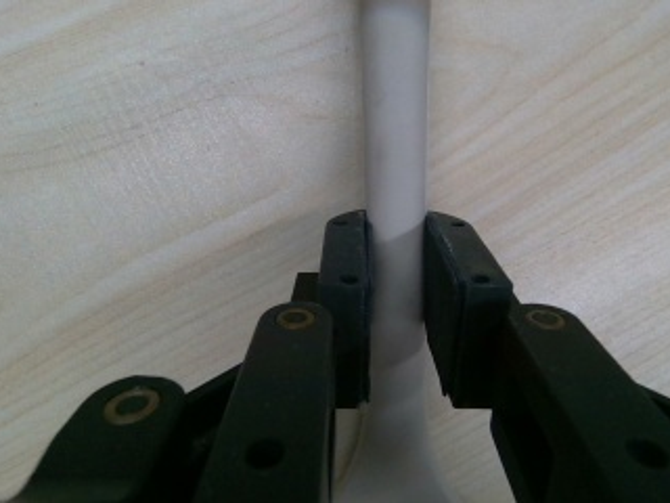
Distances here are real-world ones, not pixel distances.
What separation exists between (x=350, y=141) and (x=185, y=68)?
4.6 cm

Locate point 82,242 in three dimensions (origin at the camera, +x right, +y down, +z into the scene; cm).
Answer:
(-6.2, -0.2, 11.6)

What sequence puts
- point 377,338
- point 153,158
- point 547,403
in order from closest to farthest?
point 547,403
point 377,338
point 153,158

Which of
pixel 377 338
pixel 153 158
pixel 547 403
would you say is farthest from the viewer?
pixel 153 158

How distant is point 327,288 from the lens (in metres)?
0.08

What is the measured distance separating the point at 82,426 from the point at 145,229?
0.07m

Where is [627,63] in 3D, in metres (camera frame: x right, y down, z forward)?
(0.079, -0.051, 0.117)

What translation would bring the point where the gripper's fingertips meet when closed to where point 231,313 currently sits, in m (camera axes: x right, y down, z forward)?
(-0.043, 0.013, 0.004)

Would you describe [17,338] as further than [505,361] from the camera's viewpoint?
Yes

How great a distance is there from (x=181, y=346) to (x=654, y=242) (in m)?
0.12

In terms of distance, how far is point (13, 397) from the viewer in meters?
0.11

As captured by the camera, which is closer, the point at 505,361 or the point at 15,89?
the point at 505,361

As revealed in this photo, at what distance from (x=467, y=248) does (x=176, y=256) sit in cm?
7.1

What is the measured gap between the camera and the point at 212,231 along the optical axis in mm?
116

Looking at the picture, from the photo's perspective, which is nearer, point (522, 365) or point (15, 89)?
point (522, 365)

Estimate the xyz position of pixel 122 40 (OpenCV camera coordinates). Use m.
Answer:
(-0.053, -0.053, 0.118)

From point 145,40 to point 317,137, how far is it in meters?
0.05

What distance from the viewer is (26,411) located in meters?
0.11

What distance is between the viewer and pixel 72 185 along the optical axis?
11.6 cm

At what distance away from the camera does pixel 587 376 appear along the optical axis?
60 millimetres

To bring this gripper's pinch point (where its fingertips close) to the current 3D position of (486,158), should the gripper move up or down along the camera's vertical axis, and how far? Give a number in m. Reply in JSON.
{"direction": "up", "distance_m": 0.026}

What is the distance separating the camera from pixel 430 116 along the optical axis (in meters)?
0.12

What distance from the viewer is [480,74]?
0.12 meters

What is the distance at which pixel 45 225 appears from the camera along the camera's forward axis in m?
0.12

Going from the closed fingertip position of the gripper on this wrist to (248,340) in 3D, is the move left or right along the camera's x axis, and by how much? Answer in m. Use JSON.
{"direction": "left", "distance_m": 0.038}

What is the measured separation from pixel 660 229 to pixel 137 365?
0.14 m

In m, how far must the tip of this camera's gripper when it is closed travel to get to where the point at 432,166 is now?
0.03
